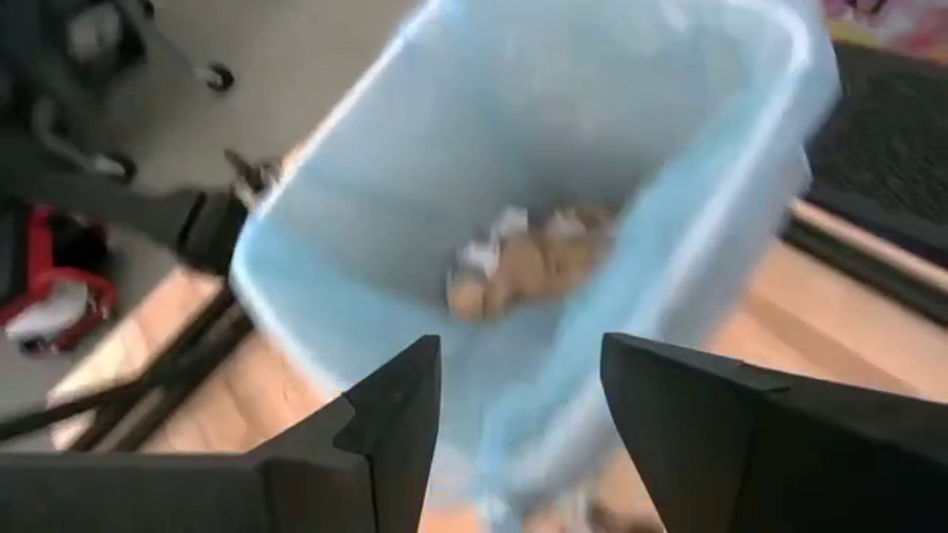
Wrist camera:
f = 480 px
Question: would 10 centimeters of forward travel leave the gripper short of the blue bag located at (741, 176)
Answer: Nope

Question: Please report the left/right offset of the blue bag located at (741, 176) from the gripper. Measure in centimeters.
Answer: Probably 8.1 centimeters to the right.

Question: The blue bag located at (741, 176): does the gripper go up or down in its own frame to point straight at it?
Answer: The gripper should go up.

